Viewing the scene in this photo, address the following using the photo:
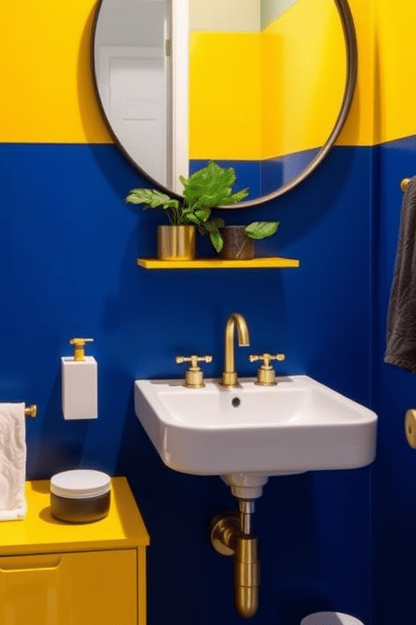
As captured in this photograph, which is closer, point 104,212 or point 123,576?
point 123,576

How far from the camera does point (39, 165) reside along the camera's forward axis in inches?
78.6

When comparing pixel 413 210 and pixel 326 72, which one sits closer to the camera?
pixel 413 210

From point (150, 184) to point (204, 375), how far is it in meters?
0.50

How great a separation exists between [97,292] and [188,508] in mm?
591

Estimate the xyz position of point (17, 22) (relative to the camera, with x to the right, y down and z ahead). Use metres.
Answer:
(-0.45, -0.69, 1.96)

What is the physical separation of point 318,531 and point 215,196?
908mm

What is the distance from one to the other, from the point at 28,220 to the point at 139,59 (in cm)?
47

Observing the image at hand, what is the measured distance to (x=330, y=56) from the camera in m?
2.13

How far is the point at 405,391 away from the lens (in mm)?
2034

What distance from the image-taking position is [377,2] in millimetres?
2133

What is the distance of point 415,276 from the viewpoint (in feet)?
5.56

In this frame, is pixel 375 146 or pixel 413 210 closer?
pixel 413 210

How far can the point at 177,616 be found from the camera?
214 cm

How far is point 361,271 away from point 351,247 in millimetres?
66

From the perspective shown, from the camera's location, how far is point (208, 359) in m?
2.09

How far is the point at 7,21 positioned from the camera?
6.40 ft

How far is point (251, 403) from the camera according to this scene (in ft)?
6.64

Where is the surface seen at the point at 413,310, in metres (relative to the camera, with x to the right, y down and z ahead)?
(0.40, 0.00, 1.69)

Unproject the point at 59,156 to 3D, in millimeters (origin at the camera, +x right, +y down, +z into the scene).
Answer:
(-358, -378, 2004)

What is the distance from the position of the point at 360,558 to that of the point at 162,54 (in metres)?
1.38
